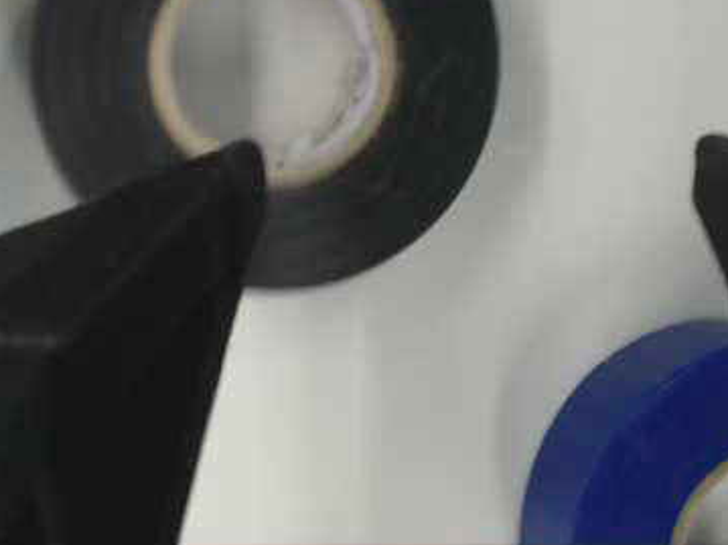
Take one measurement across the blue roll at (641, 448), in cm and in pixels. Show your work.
Real size ≈ 2.7 cm
Edges: (582, 383), (688, 500)
Size in pixels = √((688 - 582)² + (500 - 383)²) = 158 px
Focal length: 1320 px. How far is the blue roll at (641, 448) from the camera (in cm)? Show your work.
Distance from the camera = focal length · real size / size in pixels = 1320 · 2.7 / 158 = 22.6 cm
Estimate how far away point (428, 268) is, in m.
0.231
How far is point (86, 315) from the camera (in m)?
0.096
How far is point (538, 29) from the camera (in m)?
0.238
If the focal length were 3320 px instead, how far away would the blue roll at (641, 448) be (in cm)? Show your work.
Distance from the camera = focal length · real size / size in pixels = 3320 · 2.7 / 158 = 56.7 cm
